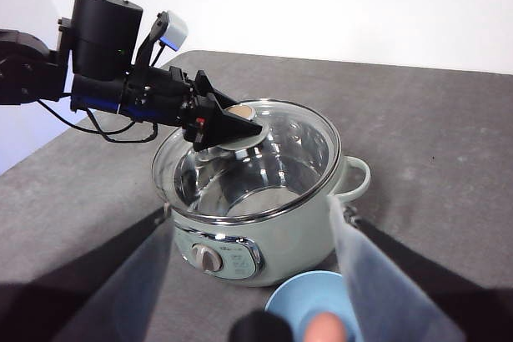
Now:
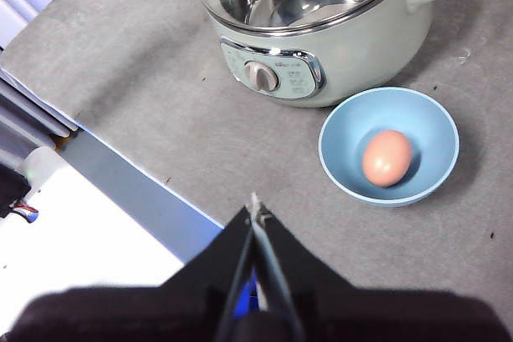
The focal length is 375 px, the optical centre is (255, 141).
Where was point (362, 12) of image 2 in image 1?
[293, 208]
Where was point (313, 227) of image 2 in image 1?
out of view
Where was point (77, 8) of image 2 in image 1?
[34, 177]
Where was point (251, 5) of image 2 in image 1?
[200, 190]
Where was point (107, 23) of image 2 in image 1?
[62, 194]
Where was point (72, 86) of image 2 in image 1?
[14, 256]
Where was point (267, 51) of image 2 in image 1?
[213, 236]
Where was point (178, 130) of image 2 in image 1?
hidden
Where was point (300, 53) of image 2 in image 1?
[242, 240]
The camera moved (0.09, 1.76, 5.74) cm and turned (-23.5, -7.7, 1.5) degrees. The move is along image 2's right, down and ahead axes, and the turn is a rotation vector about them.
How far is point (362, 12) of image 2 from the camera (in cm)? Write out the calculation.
In image 1: (293, 208)
Lens distortion: small
With the camera's turn undone = (293, 208) rotated by (23.5, 7.7, -1.5) degrees = (346, 50)
Shift in y = 50 - 12 = 38 px
Pixels from centre = 50 - 141 = -91 px
Depth = (focal length * move down - pixels from centre * move ahead) / shift = (375 * 1.76 - (-91) * 5.74) / 38 = (660 - (-522.34)) / 38 = 1182.34 / 38 = 31.1 cm
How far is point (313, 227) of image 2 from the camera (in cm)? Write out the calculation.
In image 1: out of view, so can't triangulate
Depth by eye: about 38.1 cm
